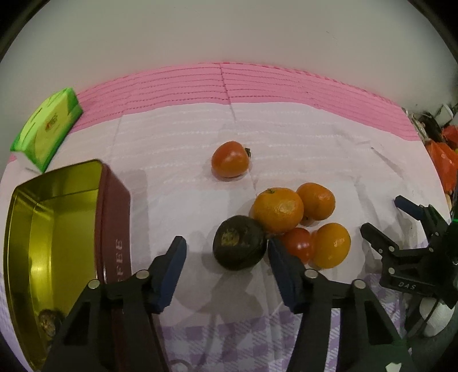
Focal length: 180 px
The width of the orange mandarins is 36 mm.
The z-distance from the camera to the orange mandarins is 120 mm.
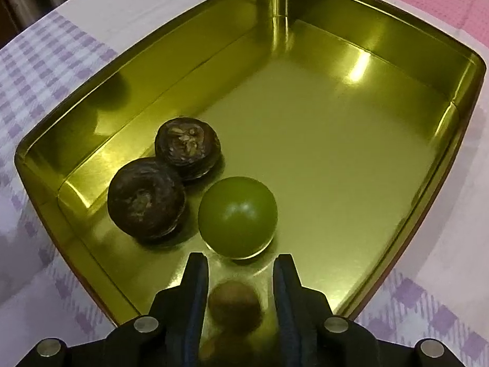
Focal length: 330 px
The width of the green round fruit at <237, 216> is 35 mm.
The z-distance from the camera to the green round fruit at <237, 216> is 134 mm.
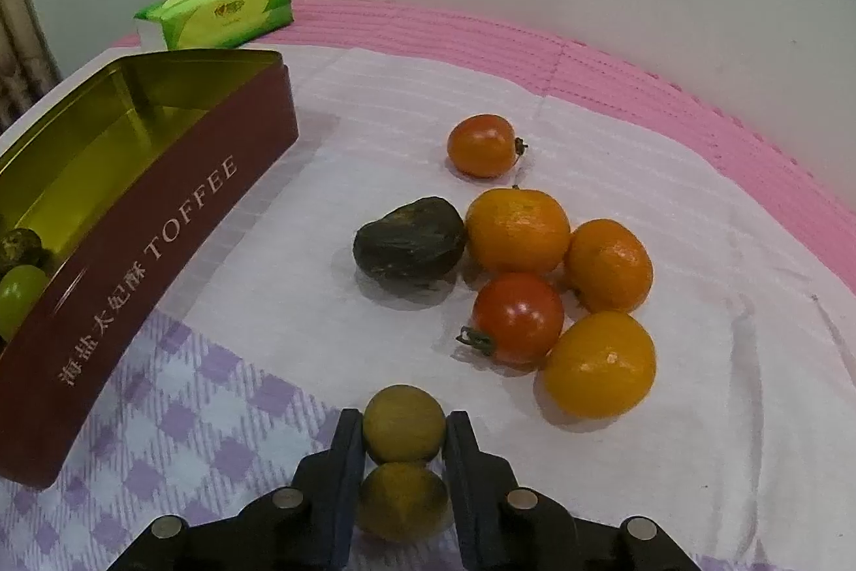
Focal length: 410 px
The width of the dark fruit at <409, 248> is 39 mm.
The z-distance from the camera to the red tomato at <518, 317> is 124 mm.
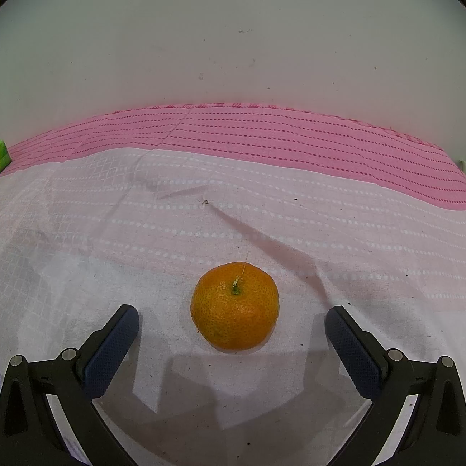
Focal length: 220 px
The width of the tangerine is 41 mm.
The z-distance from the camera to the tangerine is 90 mm.
